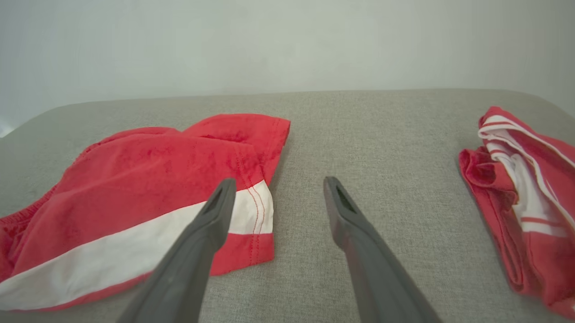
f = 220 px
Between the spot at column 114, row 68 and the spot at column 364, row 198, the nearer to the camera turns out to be the spot at column 364, row 198.
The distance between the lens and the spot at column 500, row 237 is 164 mm.
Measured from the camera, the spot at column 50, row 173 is 291 mm away.
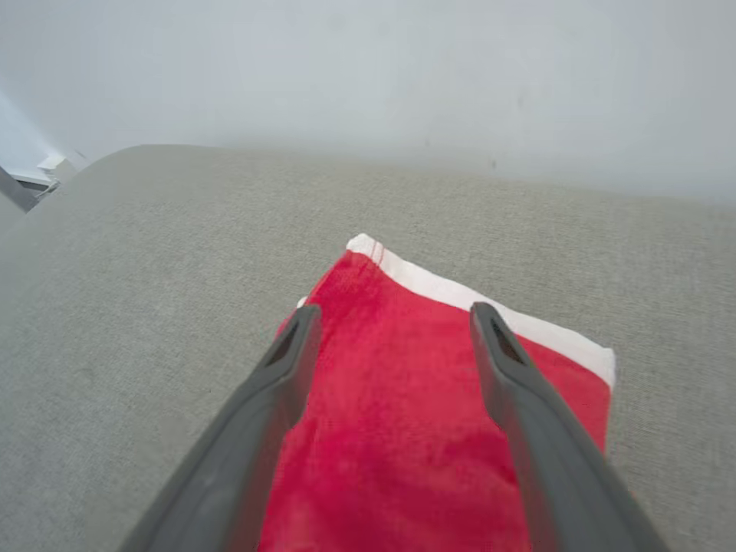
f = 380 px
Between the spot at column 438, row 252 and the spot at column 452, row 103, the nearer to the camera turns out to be the spot at column 438, row 252.
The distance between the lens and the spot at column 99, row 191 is 479 mm.
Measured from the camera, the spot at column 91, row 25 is 623 mm away.
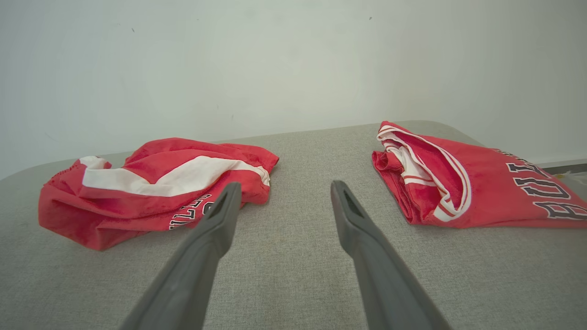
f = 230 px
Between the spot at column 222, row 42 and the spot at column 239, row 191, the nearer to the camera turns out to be the spot at column 239, row 191.
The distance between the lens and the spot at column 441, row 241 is 217 mm.
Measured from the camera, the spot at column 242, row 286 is 201 mm away.
